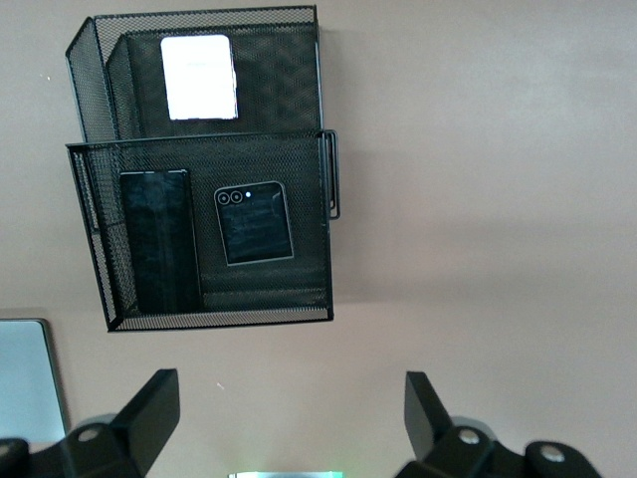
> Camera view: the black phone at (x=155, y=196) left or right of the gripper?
Hmm, left.
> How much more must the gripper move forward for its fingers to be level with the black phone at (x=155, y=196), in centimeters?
Approx. 23.9cm.
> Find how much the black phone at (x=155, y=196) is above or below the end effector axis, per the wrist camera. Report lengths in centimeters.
A correction of 7.7cm up.
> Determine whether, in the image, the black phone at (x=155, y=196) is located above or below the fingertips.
In the image, the black phone at (x=155, y=196) is above the fingertips.
